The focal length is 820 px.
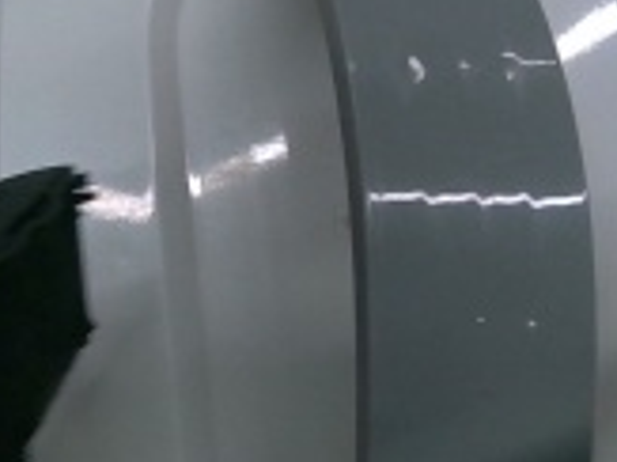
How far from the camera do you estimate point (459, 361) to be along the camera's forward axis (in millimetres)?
80

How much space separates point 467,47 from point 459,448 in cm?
4.1

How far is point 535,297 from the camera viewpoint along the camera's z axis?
8.1 cm

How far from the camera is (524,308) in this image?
0.08 meters

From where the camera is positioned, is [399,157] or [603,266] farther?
[603,266]

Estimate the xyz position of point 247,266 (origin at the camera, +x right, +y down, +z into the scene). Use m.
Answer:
(-0.009, 0.005, 0.122)

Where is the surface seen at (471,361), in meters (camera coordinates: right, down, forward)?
(0.016, 0.013, 0.080)

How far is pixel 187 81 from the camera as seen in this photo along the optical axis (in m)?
0.13

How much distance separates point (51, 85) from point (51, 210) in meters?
0.06

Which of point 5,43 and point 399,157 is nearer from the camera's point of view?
point 399,157

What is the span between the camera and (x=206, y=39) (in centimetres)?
13.4

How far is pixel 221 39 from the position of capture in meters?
0.13

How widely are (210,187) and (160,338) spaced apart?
2.4 cm

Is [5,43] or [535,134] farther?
[5,43]

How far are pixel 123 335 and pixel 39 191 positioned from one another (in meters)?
0.04

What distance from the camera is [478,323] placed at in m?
0.08

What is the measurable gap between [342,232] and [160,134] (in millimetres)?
33

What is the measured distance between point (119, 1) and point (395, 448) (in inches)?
3.61

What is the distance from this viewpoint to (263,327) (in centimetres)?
12.0

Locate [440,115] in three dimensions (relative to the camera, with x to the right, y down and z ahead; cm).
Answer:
(1.3, -1.2, 8.3)

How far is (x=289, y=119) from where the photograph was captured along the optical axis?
0.13 m
